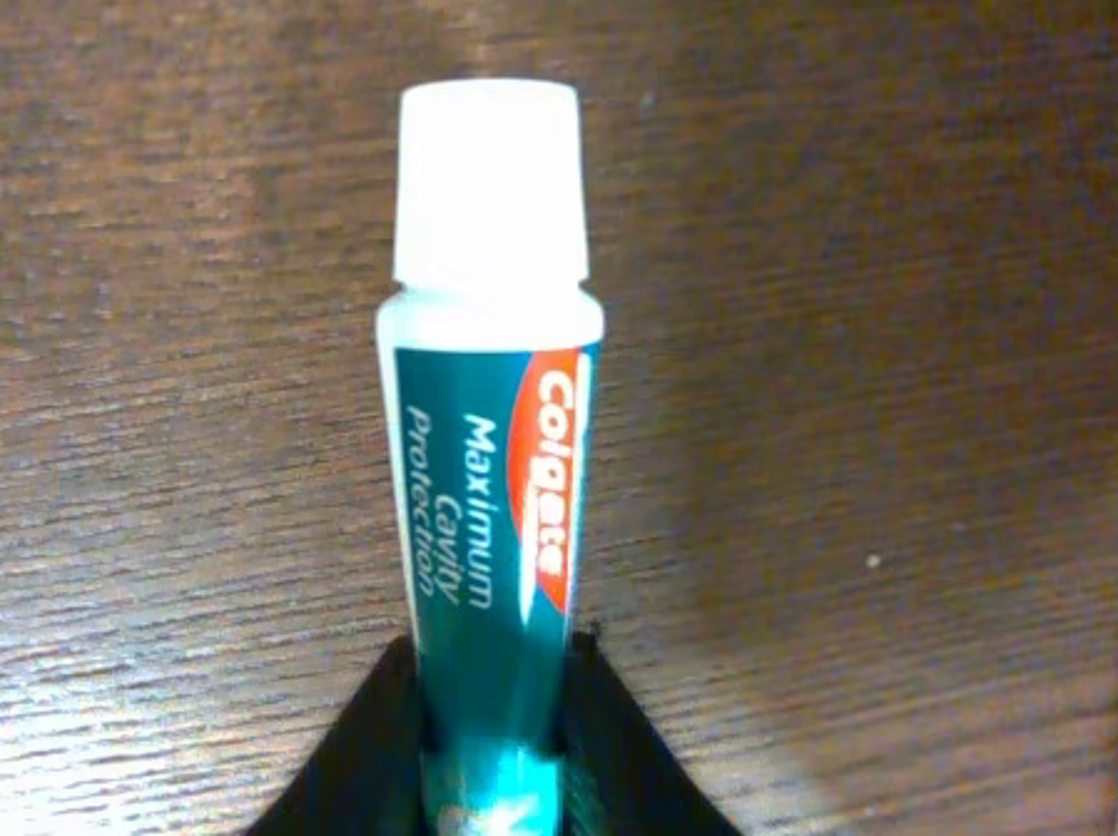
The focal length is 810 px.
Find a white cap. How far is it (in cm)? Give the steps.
Location: (489, 130)
Opposite edges: (399, 184), (581, 184)
Apparent span = 581 − 399 = 182 px
True span ≈ 1.7 cm
Depth = focal length × true span / apparent span = 810 × 1.7 / 182 = 7.6 cm
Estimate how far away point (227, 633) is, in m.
0.098
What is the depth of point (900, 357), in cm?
9.7
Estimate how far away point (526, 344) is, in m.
0.072
